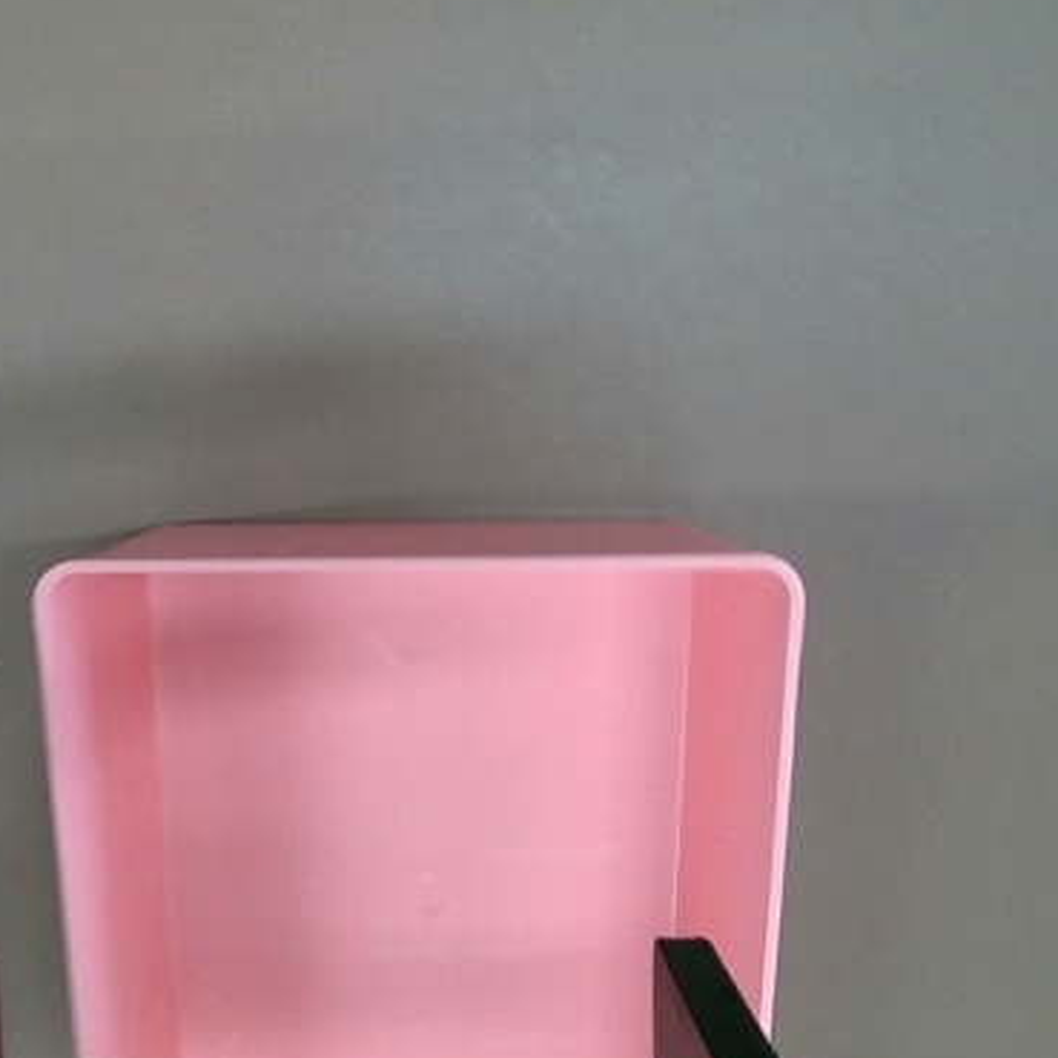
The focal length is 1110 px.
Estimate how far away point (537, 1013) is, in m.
0.489
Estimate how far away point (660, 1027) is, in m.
0.143
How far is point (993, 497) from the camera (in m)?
0.433
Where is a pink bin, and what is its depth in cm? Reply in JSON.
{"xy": [402, 781], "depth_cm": 46.6}
